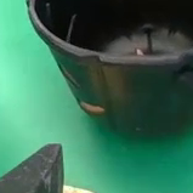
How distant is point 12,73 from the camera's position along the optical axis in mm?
443

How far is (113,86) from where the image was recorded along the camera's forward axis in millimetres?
277

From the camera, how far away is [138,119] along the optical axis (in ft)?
1.02

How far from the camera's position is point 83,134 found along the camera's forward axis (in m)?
0.38

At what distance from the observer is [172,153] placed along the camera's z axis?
35.1 cm

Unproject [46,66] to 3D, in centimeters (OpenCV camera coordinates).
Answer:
(-5.6, -3.4, 44.2)

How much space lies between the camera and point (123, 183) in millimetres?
343

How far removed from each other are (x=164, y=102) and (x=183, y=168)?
0.279ft

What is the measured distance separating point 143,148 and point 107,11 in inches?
5.64

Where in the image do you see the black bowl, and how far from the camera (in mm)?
(147,20), 418 mm

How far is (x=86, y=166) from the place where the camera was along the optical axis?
358mm

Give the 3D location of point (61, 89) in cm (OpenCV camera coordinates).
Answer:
(-3.7, -0.8, 41.8)

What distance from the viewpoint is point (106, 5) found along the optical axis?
1.292ft

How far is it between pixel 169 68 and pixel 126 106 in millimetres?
60

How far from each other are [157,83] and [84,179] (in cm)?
13.1
